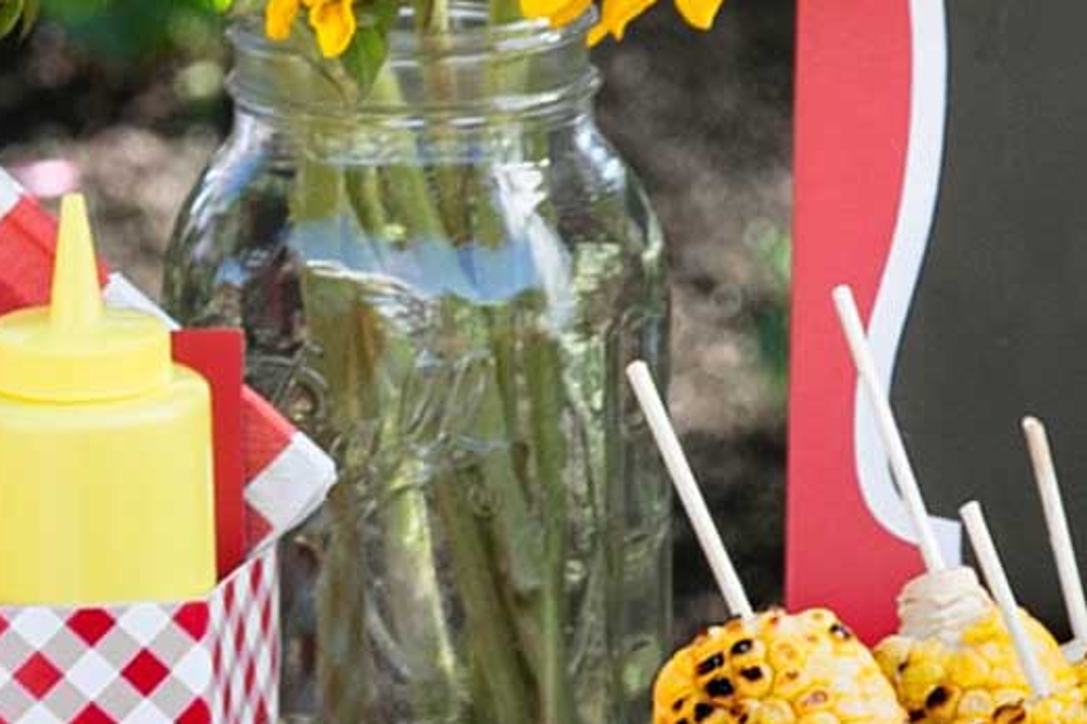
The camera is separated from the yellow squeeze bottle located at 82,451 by 1.46 m.
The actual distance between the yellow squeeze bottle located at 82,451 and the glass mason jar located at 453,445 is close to 0.20 m.
